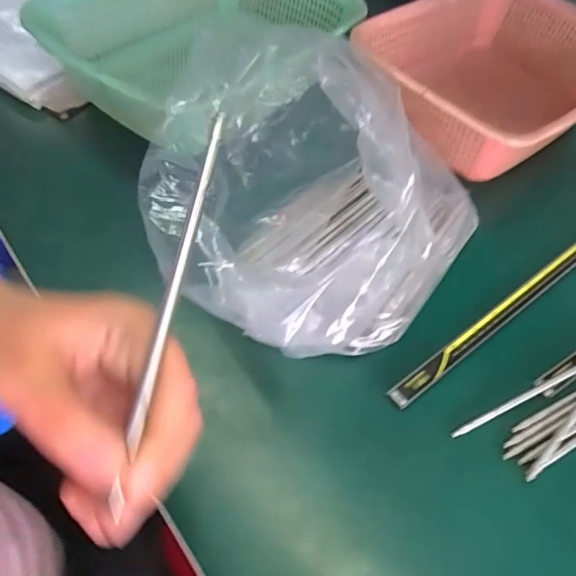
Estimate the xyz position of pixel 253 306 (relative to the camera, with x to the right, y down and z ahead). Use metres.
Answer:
(-0.021, 0.011, 0.282)

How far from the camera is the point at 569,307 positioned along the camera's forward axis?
0.394 m

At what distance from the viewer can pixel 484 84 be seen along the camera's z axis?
1.882 feet

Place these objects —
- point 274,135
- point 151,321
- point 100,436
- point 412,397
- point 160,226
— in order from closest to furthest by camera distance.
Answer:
point 100,436, point 151,321, point 160,226, point 412,397, point 274,135

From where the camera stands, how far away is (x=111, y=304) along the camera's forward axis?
0.192 m

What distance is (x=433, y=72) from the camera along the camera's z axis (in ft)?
1.827

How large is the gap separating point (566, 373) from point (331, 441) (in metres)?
0.190

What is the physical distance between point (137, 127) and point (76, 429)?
1.111ft

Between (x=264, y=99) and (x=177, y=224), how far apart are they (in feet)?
0.410

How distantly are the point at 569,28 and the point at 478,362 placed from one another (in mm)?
410

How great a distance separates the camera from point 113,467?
0.526 feet

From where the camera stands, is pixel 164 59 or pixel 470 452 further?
pixel 164 59

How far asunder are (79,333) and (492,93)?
0.578 m

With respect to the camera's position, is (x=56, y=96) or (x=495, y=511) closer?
(x=495, y=511)

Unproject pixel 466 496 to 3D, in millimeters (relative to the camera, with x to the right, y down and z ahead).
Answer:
(124, 144, 309)

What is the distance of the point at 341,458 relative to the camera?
330 mm

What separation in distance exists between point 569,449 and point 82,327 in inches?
12.89

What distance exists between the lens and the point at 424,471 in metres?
0.318

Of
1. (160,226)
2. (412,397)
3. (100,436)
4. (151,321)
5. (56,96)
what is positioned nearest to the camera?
(100,436)

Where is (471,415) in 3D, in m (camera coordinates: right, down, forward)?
(0.134, 0.093, 0.328)

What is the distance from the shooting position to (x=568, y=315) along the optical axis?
389 millimetres

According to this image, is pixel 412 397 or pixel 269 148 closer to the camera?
pixel 412 397

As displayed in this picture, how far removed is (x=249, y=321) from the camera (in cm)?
27.9
